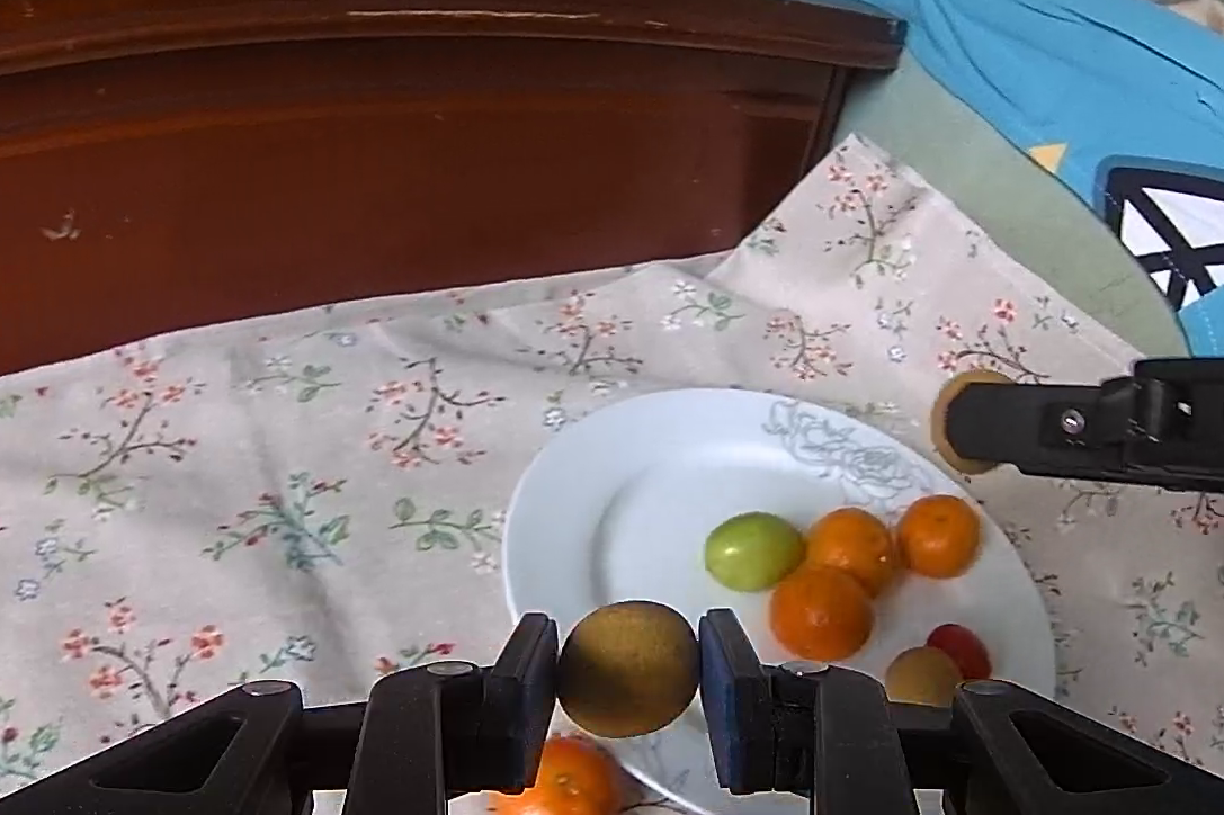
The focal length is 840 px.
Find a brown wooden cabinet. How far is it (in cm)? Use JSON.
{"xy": [364, 160], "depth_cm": 31.8}
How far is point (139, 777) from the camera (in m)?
0.073
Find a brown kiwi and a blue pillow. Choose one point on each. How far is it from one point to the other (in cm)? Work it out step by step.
Brown kiwi: at (628, 669), depth ≈ 13.5 cm
Blue pillow: at (1141, 104), depth ≈ 29.6 cm
Difference across the image ≈ 28.4 cm
Depth difference = 29.6 − 13.5 = 16.1 cm
Straight-line distance = √(difference across the image² + depth difference²) = √(28.4² + 16.1²) = 32.6 cm
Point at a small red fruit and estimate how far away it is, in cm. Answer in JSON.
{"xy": [963, 650], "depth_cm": 26.2}
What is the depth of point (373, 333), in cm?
34.6
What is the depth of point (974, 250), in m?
0.375
